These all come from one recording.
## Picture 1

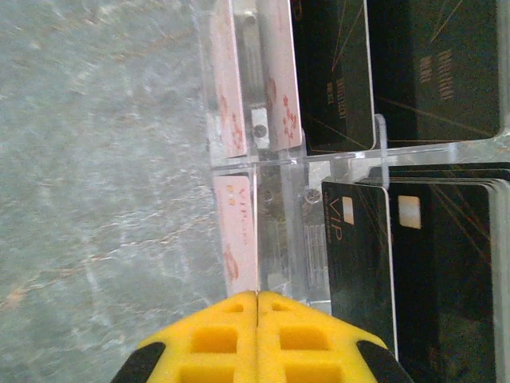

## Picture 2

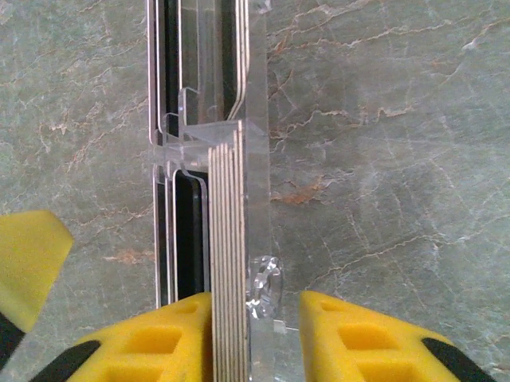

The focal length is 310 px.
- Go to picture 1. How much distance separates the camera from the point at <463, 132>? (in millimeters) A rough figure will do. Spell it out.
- Ninety-four millimetres.
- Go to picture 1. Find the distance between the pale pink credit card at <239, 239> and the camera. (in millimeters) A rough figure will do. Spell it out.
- One hundred sixty-nine millimetres.
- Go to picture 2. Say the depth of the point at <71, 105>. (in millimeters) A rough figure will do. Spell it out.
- Two hundred fifty-five millimetres.
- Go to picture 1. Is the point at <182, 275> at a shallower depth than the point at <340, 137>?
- No.
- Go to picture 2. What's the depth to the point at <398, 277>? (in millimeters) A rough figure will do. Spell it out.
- One hundred fifty-six millimetres.
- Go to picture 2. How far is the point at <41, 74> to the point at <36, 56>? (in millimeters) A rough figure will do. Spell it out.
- Eighteen millimetres.
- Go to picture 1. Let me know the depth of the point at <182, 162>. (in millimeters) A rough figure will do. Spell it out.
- Two hundred six millimetres.
